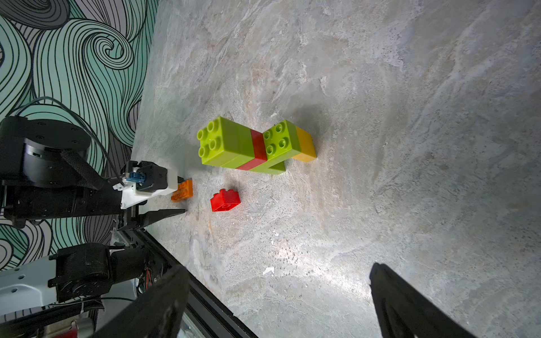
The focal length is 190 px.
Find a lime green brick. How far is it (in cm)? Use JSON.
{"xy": [226, 147], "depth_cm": 16.5}
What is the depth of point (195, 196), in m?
0.368
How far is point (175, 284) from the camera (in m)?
0.090
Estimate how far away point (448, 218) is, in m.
0.157
